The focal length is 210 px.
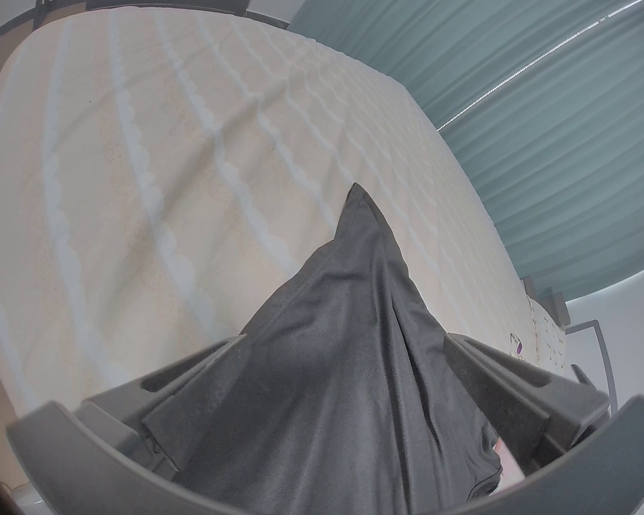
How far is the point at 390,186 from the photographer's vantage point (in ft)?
1.09

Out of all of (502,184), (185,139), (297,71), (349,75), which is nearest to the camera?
(185,139)

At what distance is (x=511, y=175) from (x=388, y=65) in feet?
3.75

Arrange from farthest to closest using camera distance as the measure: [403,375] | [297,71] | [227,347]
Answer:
[297,71] → [403,375] → [227,347]

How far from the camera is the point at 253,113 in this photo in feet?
0.70

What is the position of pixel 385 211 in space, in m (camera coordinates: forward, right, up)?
(0.298, 0.095, 0.067)

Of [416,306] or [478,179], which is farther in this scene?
[478,179]

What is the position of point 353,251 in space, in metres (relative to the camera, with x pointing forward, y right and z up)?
(0.219, 0.033, 0.006)

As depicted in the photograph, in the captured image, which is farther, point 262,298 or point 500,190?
point 500,190

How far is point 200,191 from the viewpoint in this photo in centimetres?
15.7

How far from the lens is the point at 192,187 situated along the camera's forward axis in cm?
15.3

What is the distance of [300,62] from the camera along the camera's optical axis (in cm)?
32.4

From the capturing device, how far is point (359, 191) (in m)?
0.26

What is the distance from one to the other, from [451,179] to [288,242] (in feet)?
2.37

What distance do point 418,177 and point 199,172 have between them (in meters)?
0.44

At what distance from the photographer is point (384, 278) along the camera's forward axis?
0.23 meters

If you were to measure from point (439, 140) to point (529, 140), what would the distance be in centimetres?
71.3

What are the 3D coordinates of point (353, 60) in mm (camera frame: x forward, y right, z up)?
(550, 95, 691)

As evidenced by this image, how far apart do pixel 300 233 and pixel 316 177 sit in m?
0.08

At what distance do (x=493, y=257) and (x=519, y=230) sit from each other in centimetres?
86.6

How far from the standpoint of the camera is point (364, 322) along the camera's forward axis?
0.20 m

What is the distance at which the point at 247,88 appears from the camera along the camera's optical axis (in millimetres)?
220

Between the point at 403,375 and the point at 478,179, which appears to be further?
the point at 478,179
